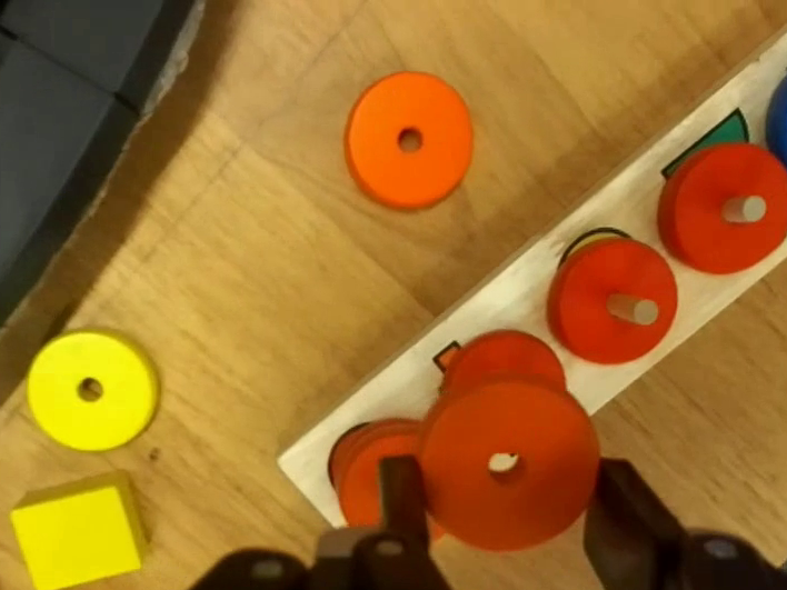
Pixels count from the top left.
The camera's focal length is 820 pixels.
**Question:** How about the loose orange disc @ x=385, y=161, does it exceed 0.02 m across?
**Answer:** Yes

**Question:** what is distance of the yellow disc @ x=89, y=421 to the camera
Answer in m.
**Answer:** Approximately 0.241 m

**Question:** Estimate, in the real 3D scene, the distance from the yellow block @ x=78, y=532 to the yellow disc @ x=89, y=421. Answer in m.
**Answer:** Approximately 0.033 m

